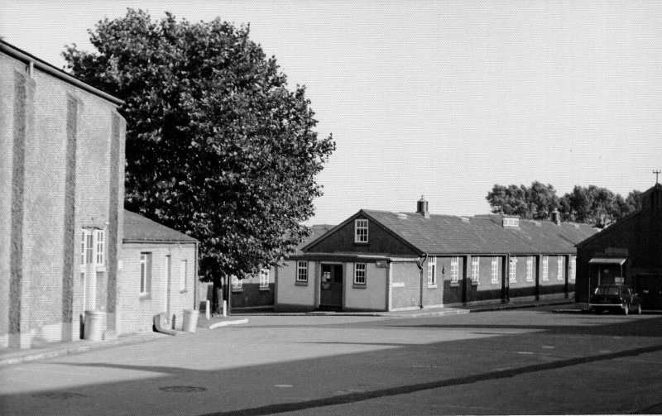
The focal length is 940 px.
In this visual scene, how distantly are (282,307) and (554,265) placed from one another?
2843cm

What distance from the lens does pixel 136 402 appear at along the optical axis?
16.1 meters

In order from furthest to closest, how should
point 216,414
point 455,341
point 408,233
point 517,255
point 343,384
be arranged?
1. point 517,255
2. point 408,233
3. point 455,341
4. point 343,384
5. point 216,414

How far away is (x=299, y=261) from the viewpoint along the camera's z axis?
57875 mm

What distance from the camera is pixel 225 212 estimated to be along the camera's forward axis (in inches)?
1628

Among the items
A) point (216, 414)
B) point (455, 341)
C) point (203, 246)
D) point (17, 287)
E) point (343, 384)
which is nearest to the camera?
point (216, 414)

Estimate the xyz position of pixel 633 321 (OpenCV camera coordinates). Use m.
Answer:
(14.97, 5.61, 46.38)

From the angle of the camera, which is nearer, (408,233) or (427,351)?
(427,351)

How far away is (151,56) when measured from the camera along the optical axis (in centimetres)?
4181

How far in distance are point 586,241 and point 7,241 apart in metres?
47.4

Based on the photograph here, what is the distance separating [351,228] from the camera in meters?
59.9

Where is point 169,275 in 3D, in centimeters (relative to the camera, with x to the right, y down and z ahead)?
(-586, 246, 3397)

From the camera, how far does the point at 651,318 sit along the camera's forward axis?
49.3 metres

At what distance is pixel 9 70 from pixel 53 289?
6186 millimetres

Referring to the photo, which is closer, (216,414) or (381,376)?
(216,414)

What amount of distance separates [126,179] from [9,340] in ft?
62.4

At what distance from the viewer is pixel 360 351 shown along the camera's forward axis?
2681 centimetres

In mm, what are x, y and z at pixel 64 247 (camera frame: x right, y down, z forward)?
(-7435, 1107, 26109)

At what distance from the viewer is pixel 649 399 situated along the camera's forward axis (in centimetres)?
1786

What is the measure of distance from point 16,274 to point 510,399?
12.6m

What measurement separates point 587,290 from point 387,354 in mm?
39926

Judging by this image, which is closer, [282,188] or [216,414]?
[216,414]

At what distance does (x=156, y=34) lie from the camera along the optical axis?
43969 millimetres
